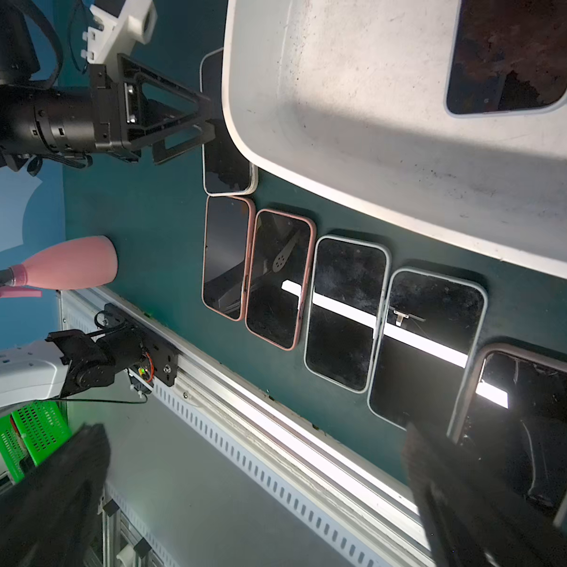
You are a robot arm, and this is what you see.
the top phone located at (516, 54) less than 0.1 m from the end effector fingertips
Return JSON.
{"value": false}
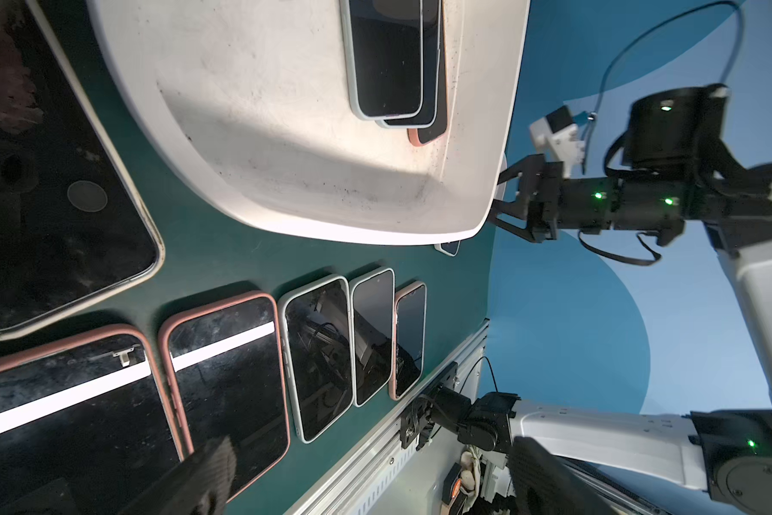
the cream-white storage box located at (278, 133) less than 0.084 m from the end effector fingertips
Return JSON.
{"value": false}
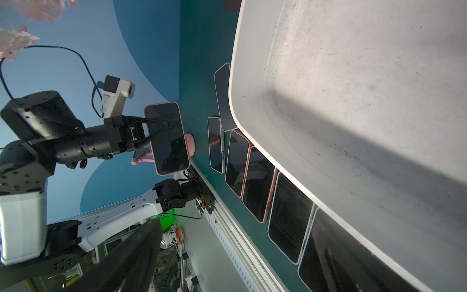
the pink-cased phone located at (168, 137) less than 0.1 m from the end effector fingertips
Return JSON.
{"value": false}
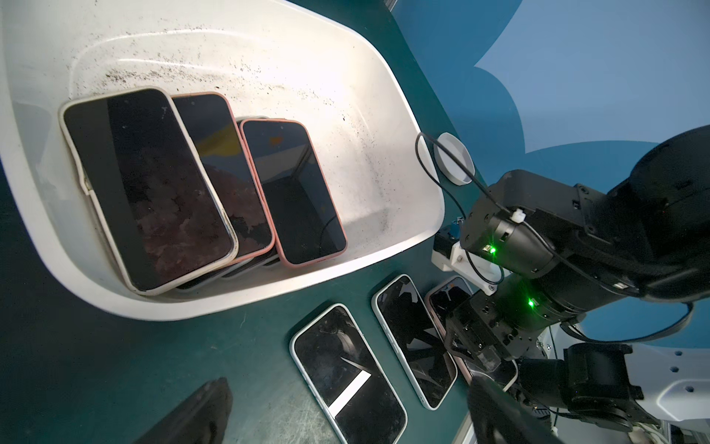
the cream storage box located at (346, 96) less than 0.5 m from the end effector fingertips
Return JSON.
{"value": true}
